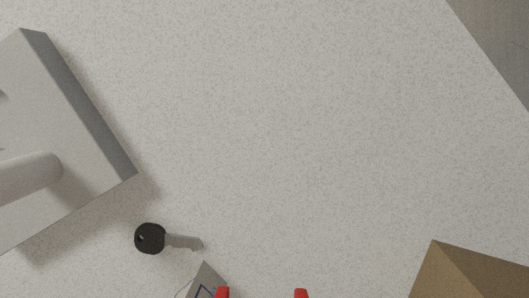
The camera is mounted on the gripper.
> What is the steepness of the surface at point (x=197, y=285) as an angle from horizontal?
90°
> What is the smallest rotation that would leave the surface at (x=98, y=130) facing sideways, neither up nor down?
0°
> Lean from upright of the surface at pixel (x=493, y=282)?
0°
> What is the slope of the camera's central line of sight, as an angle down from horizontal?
78°
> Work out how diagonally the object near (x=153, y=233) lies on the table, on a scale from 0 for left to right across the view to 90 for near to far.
7°
